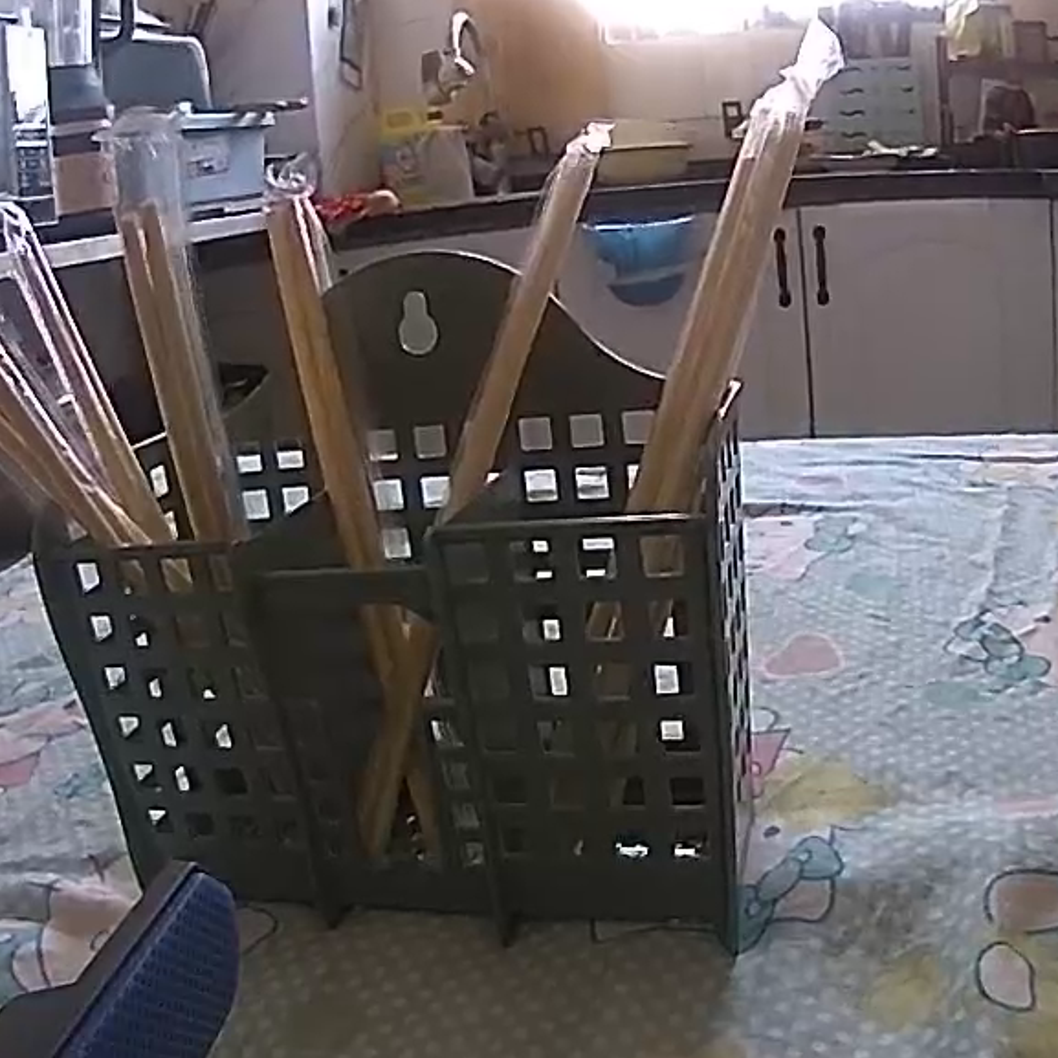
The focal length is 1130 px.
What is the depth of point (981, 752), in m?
0.33
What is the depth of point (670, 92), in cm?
220.8
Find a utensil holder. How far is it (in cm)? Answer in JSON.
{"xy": [584, 701], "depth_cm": 24.8}
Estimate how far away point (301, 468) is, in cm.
31.4
